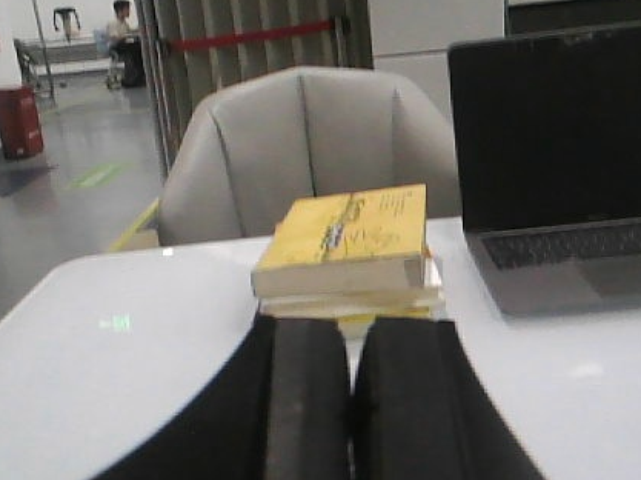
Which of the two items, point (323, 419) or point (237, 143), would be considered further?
point (237, 143)

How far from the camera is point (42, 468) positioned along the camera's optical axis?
0.507 m

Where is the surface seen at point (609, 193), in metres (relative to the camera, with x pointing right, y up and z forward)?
(0.317, 0.051, 0.815)

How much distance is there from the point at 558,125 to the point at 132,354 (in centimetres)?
49.5

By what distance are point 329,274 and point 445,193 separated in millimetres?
517

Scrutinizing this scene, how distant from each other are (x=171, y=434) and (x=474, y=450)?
3.4cm

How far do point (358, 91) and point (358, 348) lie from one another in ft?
2.091

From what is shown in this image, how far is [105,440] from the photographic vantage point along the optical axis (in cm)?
52.9

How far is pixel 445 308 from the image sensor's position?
667 mm

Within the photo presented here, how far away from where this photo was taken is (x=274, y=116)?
1.166m

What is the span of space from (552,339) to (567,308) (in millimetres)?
50

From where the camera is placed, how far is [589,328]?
0.600m

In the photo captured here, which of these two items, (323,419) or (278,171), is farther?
(278,171)

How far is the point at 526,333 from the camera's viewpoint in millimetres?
605

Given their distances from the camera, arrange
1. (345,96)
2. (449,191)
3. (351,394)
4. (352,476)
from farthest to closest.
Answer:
(345,96), (449,191), (351,394), (352,476)

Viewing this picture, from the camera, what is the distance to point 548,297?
64.1cm

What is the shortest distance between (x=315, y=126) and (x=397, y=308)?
592 millimetres

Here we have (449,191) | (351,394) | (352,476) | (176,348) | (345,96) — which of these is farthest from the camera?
(345,96)

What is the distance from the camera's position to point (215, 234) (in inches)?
43.99

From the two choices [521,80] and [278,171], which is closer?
[521,80]

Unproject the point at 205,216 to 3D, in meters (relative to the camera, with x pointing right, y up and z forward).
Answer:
(-0.167, 0.035, 1.105)

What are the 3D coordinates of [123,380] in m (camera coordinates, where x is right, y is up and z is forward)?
(-0.154, -0.110, 0.610)

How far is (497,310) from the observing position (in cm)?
65.3
